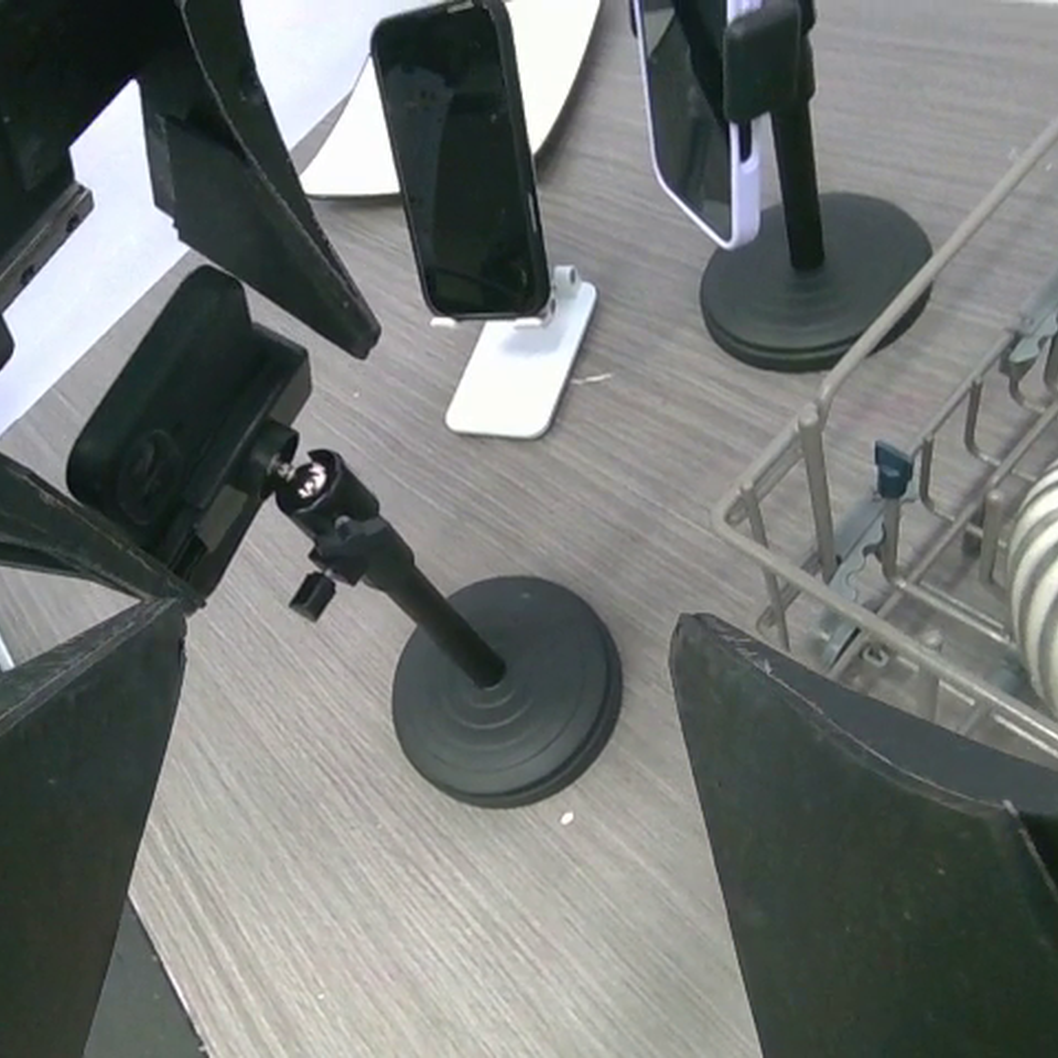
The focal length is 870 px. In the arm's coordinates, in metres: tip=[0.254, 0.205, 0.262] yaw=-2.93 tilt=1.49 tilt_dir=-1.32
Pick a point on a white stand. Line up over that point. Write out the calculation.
White stand: pixel (521, 362)
Where the gripper would land: (689, 905)
Gap right in the picture ~ -0.049 m
Gap up in the picture ~ 0.296 m
Picture right, in the arm's axes = (cos(yaw), sin(yaw)) = (cos(-2.93), sin(-2.93)) = (-0.978, -0.210)
Picture up, in the arm's axes = (-sin(yaw), cos(yaw)) = (0.210, -0.978)
Move = gap right * picture right + gap up * picture up = -0.049 * (-0.978, -0.210) + 0.296 * (0.210, -0.978) = (0.110, -0.279) m
Target = tip + move = (0.254, 0.205) + (0.110, -0.279) = (0.364, -0.074) m
Length of the move = sqrt(0.110**2 + (-0.279)**2) = 0.300 m
Lined up before the move (within 0.02 m)? 0.300 >= 0.02, so no
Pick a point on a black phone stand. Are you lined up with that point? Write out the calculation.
Black phone stand: pixel (796, 296)
Where the gripper would land: (689, 905)
Gap right in the picture ~ 0.100 m
Gap up in the picture ~ 0.272 m
Picture right, in the arm's axes = (cos(yaw), sin(yaw)) = (cos(-2.93), sin(-2.93)) = (-0.978, -0.210)
Picture up, in the arm's axes = (-sin(yaw), cos(yaw)) = (0.210, -0.978)
Move = gap right * picture right + gap up * picture up = 0.100 * (-0.978, -0.210) + 0.272 * (0.210, -0.978) = (-0.041, -0.287) m
Target = tip + move = (0.254, 0.205) + (-0.041, -0.287) = (0.213, -0.082) m
Length of the move = sqrt((-0.041)**2 + (-0.287)**2) = 0.290 m
Lined up (within 0.02 m)? 0.290 >= 0.02, so no
